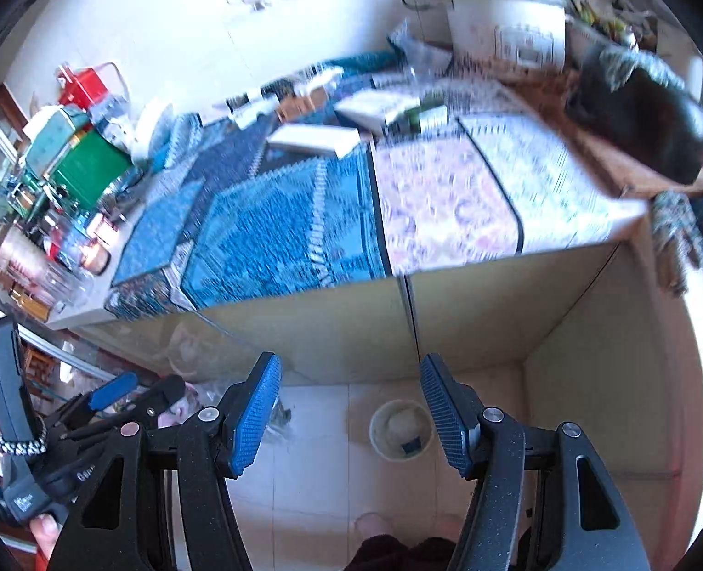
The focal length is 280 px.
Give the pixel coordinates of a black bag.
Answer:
[641, 119]

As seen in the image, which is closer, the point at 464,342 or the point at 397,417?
the point at 464,342

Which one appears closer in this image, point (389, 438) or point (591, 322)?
point (591, 322)

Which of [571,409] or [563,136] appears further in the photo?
[571,409]

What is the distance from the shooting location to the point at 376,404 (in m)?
0.892

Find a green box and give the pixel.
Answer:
(87, 169)

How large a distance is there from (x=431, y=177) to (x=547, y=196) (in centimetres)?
13.1

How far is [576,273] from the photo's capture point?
32.6 cm

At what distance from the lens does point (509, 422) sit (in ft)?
0.222

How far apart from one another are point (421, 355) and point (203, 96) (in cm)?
88.1

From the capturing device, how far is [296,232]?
29.7 centimetres

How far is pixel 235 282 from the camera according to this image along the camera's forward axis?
0.298m

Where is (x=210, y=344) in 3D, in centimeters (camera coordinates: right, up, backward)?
(-31.2, -13.0, -56.4)

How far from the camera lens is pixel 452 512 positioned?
64.4cm

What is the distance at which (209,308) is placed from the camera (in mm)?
405

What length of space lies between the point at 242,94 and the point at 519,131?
2.125ft

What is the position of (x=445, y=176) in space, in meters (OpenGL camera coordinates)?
(0.103, 0.120, -0.282)

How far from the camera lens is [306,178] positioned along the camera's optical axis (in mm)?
343

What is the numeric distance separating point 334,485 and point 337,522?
0.492ft
